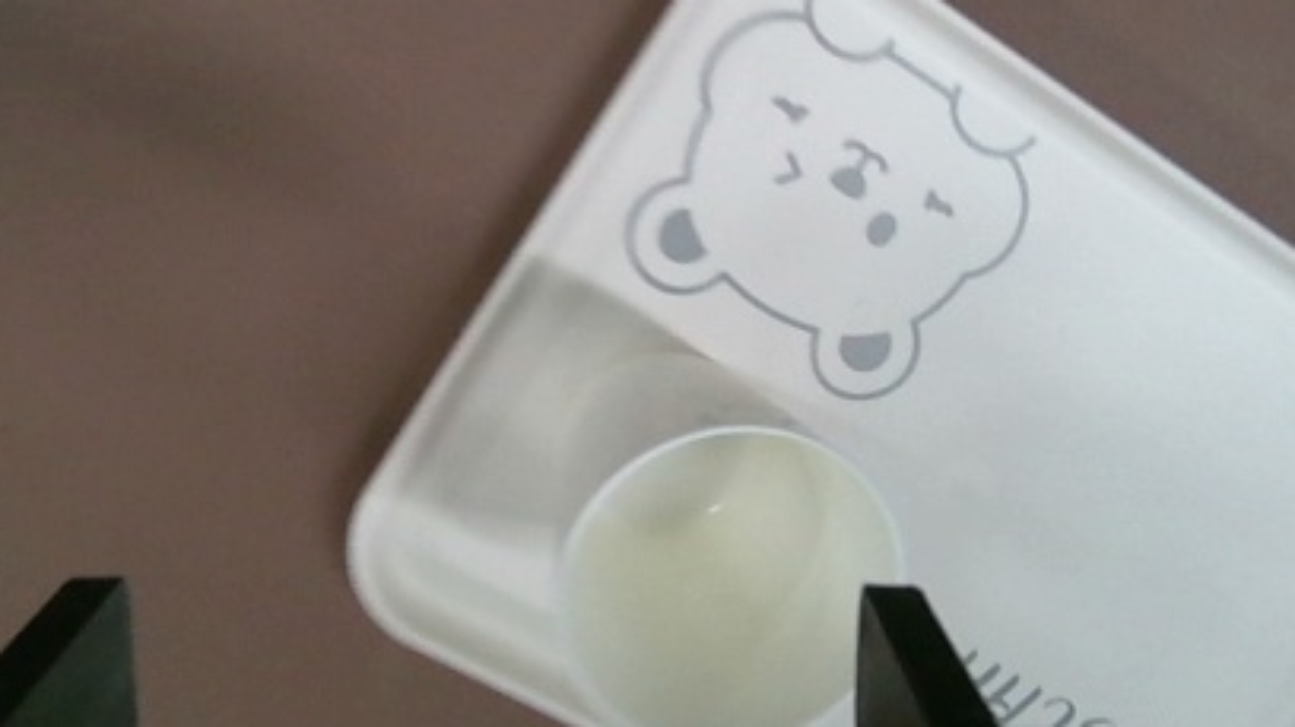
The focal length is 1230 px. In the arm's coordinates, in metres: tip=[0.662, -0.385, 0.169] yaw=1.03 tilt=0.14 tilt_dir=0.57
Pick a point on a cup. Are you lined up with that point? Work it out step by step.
Cup: pixel (731, 579)
Where the gripper would land: (451, 323)
Offset right in the image ≈ 0.074 m
Offset up in the image ≈ -0.072 m
Image right, in the arm's axes = (cos(yaw), sin(yaw)) = (cos(1.03), sin(1.03)) = (0.515, 0.857)
Image up, in the arm's axes = (-sin(yaw), cos(yaw)) = (-0.857, 0.515)
Move = offset right · image right + offset up · image up = 0.074 · (0.515, 0.857) + (-0.072) · (-0.857, 0.515) = (0.100, 0.026) m
Goal = tip + move = (0.662, -0.385) + (0.100, 0.026) = (0.762, -0.359) m
Length of the move = √(0.100² + 0.026²) = 0.103 m
Lined up (within 0.02 m)? 0.103 ≥ 0.02, so no
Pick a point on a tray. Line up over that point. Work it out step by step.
Tray: pixel (1261, 363)
Where the gripper would land: (451, 323)
Offset right in the image ≈ 0.241 m
Offset up in the image ≈ -0.026 m
Image right, in the arm's axes = (cos(yaw), sin(yaw)) = (cos(1.03), sin(1.03)) = (0.515, 0.857)
Image up, in the arm's axes = (-sin(yaw), cos(yaw)) = (-0.857, 0.515)
Move = offset right · image right + offset up · image up = 0.241 · (0.515, 0.857) + (-0.026) · (-0.857, 0.515) = (0.146, 0.193) m
Goal = tip + move = (0.662, -0.385) + (0.146, 0.193) = (0.808, -0.192) m
Length of the move = √(0.146² + 0.193²) = 0.242 m
Lined up to begin with (within 0.02 m)? 0.242 ≥ 0.02, so no
